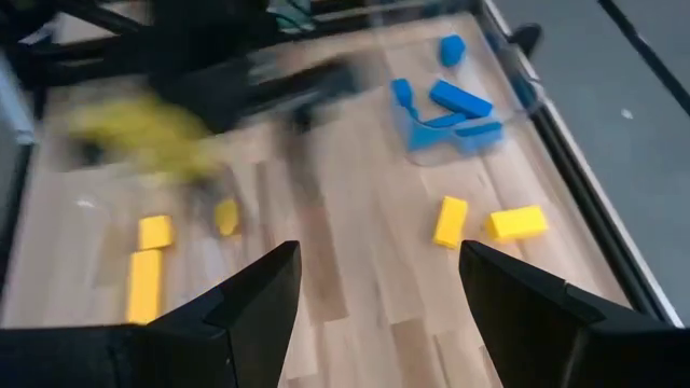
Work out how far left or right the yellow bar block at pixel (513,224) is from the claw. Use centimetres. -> right: 18.0 cm
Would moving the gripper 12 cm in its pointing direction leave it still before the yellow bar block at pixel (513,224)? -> yes
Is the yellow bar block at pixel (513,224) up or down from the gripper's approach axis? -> down
